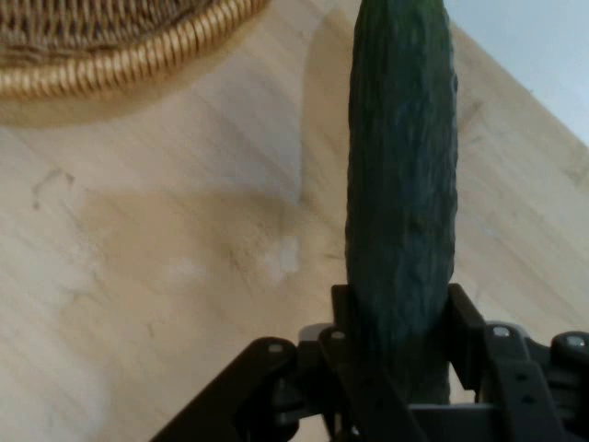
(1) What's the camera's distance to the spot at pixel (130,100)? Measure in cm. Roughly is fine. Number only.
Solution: 27
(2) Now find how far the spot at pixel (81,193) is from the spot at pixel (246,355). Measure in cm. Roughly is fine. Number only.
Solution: 16
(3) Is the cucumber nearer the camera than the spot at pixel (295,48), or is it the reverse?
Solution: cucumber
